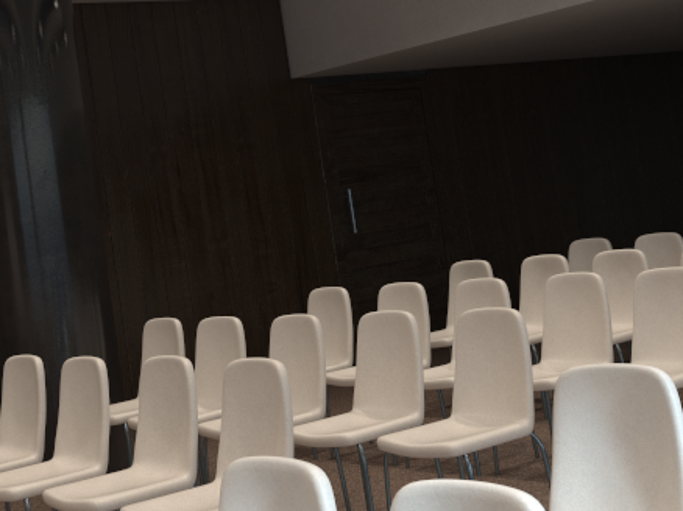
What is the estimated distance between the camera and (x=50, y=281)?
7921 mm

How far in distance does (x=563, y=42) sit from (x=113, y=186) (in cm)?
417

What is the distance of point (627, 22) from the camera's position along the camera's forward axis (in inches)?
428

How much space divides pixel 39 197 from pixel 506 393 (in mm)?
3443

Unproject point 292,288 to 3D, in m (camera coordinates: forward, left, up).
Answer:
(11.30, 0.41, -0.27)

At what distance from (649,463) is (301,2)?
318 inches

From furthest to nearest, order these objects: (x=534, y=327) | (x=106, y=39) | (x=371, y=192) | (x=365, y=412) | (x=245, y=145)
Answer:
(x=371, y=192) > (x=245, y=145) > (x=106, y=39) > (x=534, y=327) > (x=365, y=412)

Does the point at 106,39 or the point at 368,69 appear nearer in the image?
the point at 106,39

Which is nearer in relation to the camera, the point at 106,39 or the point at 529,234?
the point at 106,39

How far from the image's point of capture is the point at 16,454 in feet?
20.4

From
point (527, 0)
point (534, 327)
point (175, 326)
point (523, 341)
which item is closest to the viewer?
point (523, 341)

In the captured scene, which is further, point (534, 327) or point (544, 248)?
point (544, 248)

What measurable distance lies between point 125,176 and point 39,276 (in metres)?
2.52

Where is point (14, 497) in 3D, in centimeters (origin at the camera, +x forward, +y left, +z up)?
(533, 127, -94)

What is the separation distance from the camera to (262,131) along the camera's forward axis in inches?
441

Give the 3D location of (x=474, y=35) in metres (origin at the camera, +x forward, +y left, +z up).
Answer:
(10.10, -0.98, 1.63)

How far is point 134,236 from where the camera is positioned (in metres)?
10.3

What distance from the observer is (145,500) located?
4.81m

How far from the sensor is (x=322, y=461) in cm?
771

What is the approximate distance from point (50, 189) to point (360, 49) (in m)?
3.59

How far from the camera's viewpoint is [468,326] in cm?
572

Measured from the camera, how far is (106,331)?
322 inches

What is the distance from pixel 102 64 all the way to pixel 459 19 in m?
2.70
